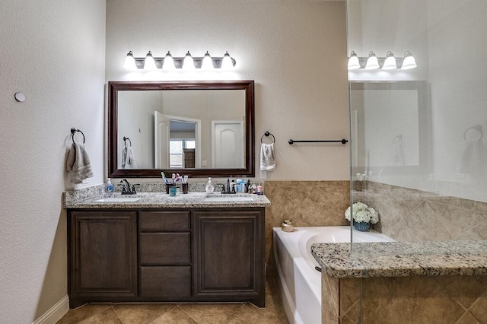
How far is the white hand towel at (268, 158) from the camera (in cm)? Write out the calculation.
Edge pixels: (267, 143), (267, 171)
Actual span ≈ 28.5 cm
Apparent span = 171 - 143 = 28 px
Focal length ≈ 240 px
Distance from the camera = focal length * actual span / apparent span = 240 * 28.5 / 28 = 244.3 cm
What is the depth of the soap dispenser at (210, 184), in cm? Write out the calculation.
Edge pixels: (209, 177), (209, 193)
Actual span ≈ 16.9 cm
Apparent span = 193 - 177 = 16 px
Distance from the camera = focal length * actual span / apparent span = 240 * 16.9 / 16 = 253.5 cm
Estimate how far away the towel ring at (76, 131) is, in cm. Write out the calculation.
Edge pixels: (73, 127), (73, 143)
Actual span ≈ 13.5 cm
Apparent span = 143 - 127 = 16 px
Distance from the camera = focal length * actual span / apparent span = 240 * 13.5 / 16 = 202.5 cm
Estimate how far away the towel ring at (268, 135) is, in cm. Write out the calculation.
Edge pixels: (260, 139), (275, 139)
Actual span ≈ 15.7 cm
Apparent span = 275 - 260 = 15 px
Distance from the camera = focal length * actual span / apparent span = 240 * 15.7 / 15 = 251.2 cm
